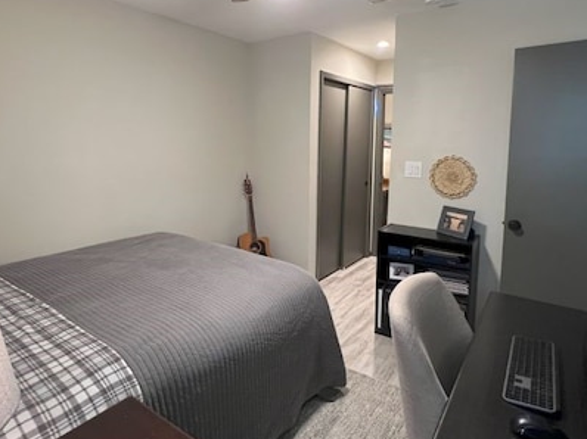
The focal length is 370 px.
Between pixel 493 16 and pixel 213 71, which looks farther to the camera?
pixel 213 71

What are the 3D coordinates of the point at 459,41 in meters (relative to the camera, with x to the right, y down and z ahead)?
(1.20, -1.31, 2.67)

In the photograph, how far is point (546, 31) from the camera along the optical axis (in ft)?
7.86

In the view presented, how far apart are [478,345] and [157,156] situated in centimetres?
257

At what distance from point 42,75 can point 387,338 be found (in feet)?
9.75

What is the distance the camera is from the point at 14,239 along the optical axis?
2.24 metres

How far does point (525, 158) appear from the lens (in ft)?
8.06

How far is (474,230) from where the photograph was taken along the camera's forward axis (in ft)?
9.29

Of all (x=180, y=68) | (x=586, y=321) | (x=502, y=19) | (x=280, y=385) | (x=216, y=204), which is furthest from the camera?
(x=216, y=204)

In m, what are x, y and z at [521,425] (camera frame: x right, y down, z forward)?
(0.51, 0.46, 0.95)

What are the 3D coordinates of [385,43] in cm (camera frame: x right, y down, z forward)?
(91, -178, 362)

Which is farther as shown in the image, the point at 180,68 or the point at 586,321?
the point at 180,68

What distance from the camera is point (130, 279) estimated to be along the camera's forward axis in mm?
1928

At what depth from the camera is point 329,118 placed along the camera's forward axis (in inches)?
143

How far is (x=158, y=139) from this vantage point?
296 cm

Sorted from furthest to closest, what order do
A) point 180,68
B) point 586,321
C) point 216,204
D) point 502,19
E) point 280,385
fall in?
point 216,204 > point 180,68 > point 502,19 > point 280,385 > point 586,321

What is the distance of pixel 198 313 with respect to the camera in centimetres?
161

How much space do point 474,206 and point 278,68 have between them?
212 cm

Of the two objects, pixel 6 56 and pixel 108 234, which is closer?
pixel 6 56

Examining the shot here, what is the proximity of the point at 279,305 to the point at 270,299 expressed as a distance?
0.05 meters

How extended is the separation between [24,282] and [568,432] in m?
2.18

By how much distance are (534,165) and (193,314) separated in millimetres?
2241

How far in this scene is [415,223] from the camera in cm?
309
